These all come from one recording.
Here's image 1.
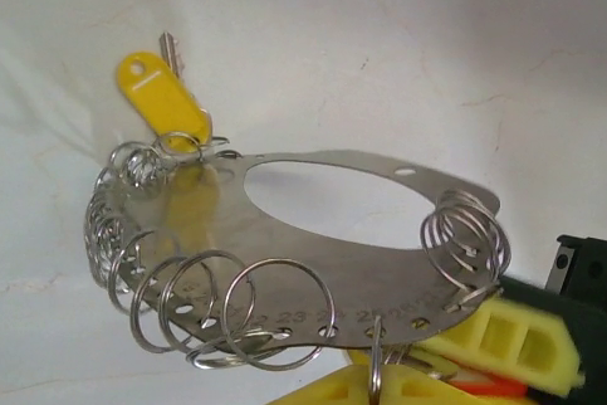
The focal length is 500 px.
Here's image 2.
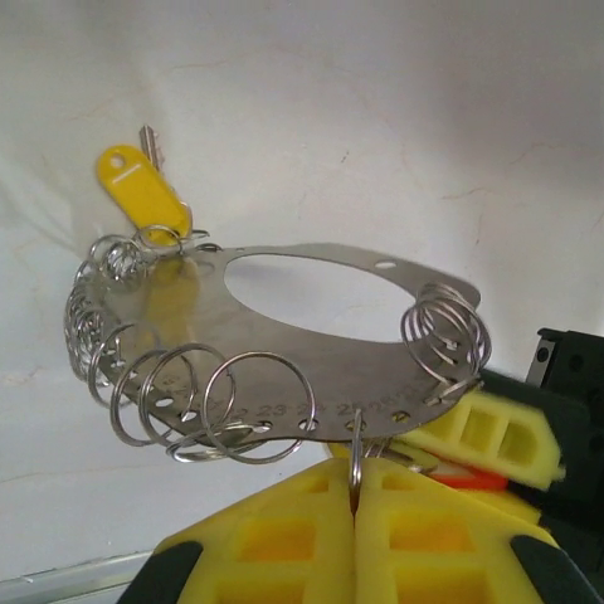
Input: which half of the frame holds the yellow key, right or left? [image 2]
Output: Left
